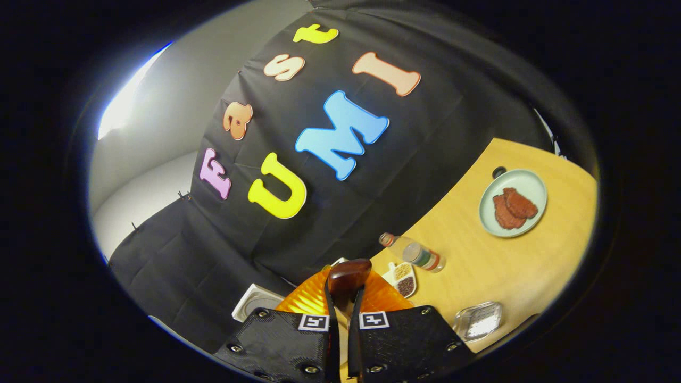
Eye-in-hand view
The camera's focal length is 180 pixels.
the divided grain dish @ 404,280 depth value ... 0.454 m
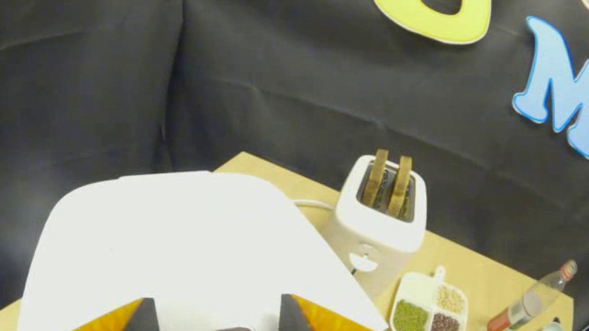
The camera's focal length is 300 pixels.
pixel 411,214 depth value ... 0.430 m
